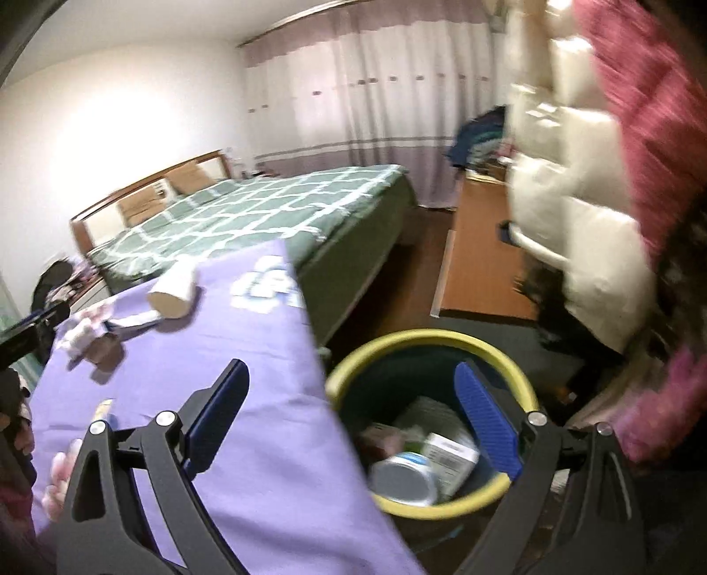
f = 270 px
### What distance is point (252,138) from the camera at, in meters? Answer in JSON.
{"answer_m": 3.058}

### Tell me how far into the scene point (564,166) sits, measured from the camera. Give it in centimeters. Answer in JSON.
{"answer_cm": 19.3}

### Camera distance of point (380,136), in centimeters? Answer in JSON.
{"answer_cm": 255.2}

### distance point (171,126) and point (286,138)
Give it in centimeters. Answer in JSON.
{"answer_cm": 143.1}

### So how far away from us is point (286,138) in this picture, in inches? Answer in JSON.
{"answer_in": 115.1}

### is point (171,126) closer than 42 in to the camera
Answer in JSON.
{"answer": false}

